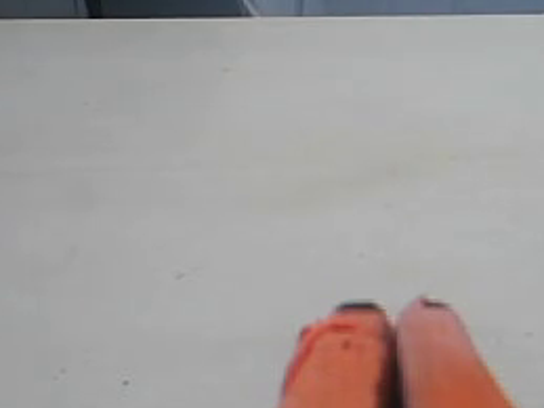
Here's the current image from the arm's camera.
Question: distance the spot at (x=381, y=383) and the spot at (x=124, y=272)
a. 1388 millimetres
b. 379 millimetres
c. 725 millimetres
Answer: b.

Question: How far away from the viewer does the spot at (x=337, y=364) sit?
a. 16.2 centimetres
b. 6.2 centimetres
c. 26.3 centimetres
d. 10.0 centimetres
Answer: d.

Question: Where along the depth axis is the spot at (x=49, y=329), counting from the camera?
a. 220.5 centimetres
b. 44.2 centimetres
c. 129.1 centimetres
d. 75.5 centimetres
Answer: b.

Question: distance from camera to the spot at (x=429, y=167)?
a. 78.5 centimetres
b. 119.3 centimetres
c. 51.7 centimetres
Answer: c.

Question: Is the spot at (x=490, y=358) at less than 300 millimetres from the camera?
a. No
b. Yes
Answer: a.

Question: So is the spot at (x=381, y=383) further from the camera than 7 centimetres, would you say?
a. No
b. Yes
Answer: b.

